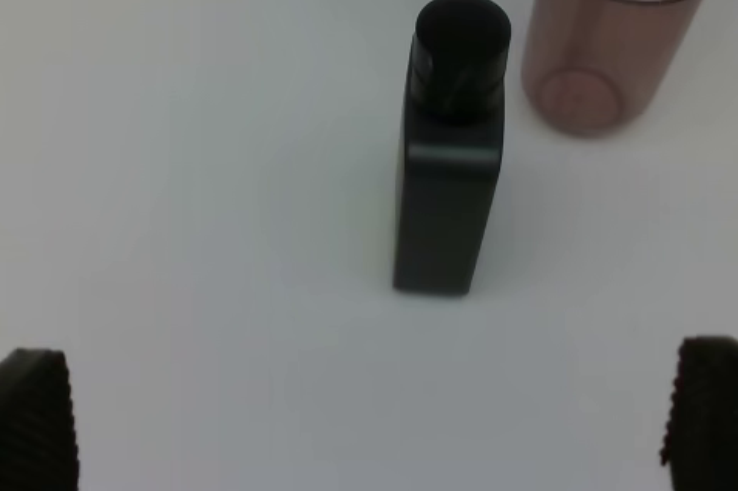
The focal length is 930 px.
Q: Should the end effector go left or right so it's aligned with the pump bottle @ x=450, y=156?
A: right
Q: depth from camera for the pump bottle @ x=450, y=156
A rough figure will do.
A: 31 centimetres
